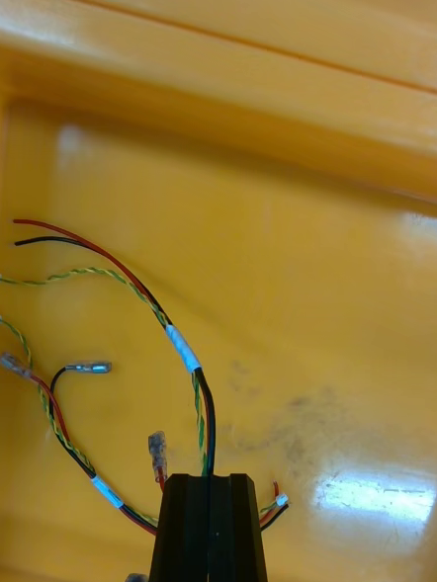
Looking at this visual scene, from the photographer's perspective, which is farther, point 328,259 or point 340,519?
point 340,519

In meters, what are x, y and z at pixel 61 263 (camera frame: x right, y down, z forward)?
(-0.074, -0.013, 0.182)

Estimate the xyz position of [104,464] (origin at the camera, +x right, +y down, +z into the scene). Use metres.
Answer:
(-0.062, 0.094, 0.208)

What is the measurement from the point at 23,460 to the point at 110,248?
0.427 ft

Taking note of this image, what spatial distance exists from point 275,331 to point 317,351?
0.023 metres

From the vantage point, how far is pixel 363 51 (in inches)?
4.01

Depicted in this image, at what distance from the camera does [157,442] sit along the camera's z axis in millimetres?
201

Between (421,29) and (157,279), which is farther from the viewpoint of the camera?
(157,279)

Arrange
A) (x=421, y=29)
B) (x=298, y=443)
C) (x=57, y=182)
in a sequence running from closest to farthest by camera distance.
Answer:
(x=421, y=29) < (x=57, y=182) < (x=298, y=443)

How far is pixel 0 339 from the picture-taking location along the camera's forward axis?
0.629 feet

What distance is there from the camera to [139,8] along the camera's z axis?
0.100m

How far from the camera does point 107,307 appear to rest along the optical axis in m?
0.187

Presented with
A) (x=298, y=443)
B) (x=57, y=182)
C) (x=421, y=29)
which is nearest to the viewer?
(x=421, y=29)

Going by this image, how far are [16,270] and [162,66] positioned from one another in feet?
0.409

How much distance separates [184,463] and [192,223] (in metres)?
0.127

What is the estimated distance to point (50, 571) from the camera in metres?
0.229

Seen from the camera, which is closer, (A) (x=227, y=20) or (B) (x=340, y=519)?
(A) (x=227, y=20)

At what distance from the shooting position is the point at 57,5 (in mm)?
100

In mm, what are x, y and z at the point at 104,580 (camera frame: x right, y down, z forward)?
(-69, 175, 230)

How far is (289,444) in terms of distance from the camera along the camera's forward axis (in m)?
0.203

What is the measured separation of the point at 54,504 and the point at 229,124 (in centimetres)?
22.0

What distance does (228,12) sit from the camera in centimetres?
10.0

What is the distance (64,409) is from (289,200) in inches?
6.04
